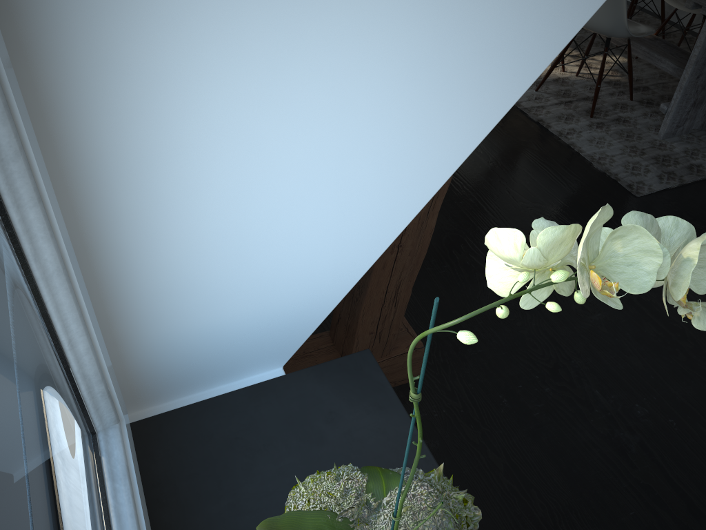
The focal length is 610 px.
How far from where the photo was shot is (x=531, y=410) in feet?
6.24

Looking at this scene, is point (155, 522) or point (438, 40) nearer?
point (438, 40)

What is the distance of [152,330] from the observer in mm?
650

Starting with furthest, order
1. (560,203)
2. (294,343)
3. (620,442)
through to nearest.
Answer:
(560,203) → (620,442) → (294,343)

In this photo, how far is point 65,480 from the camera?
13.8 feet

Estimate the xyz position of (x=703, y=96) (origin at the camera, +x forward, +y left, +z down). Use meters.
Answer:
(3.14, -1.80, -0.87)

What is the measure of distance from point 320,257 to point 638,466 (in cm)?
151

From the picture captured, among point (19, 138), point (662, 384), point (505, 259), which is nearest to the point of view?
point (505, 259)

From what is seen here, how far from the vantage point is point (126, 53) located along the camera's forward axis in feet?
1.52

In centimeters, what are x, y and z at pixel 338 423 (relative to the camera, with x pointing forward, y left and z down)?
(72, 2, 19)

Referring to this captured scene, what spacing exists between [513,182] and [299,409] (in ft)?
7.72

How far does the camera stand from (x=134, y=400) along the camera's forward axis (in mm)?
707

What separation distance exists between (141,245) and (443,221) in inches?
83.7

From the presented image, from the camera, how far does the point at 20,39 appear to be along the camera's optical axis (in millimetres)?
430

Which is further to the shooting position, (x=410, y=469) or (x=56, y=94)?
(x=410, y=469)

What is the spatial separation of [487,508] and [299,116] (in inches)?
55.6

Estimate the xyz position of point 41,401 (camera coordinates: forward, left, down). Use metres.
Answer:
(4.41, 2.25, 0.98)

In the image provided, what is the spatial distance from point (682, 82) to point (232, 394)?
309 cm

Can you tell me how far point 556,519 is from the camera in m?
1.64

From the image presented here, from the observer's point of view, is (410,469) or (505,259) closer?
(505,259)

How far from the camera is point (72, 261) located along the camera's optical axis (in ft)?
1.57

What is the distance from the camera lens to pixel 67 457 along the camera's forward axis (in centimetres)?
416

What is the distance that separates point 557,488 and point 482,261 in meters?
0.96
